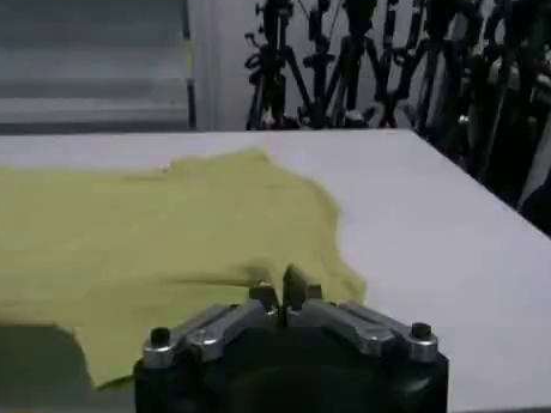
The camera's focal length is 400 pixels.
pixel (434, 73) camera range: 1.323m
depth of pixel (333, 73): 1.353m
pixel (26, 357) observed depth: 0.291m
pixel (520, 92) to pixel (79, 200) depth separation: 0.763m
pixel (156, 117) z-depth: 1.149m
